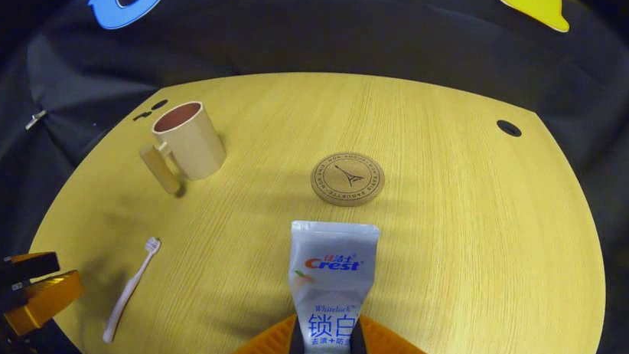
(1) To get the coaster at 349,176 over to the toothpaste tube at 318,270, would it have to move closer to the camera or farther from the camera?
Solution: closer
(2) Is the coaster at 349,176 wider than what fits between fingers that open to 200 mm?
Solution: no
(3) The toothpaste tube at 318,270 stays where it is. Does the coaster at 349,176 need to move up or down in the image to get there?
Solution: down
